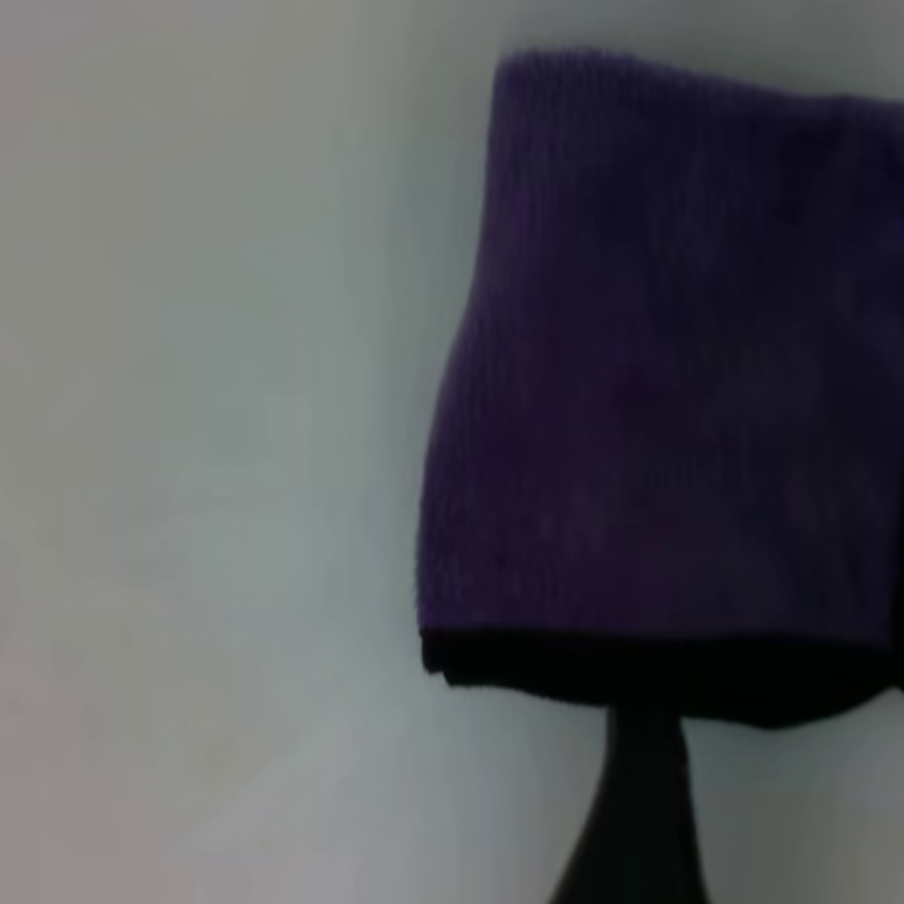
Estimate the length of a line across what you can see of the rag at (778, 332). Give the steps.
Real size ~ 12.4 cm
Opposite edges: (728, 718), (809, 97)
Size in the image = sqrt((809 - 728)**2 + (718 - 97)**2) = 626 px
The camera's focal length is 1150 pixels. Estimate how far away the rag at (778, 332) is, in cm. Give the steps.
Distance from the camera = focal length * real size / size in the image = 1150 * 12.4 / 626 = 22.8 cm
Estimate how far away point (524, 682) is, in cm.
23.3
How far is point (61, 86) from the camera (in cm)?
21.8
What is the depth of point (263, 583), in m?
0.24
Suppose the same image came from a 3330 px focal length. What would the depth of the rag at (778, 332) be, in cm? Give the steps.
Distance from the camera = focal length * real size / size in the image = 3330 * 12.4 / 626 = 66.0 cm
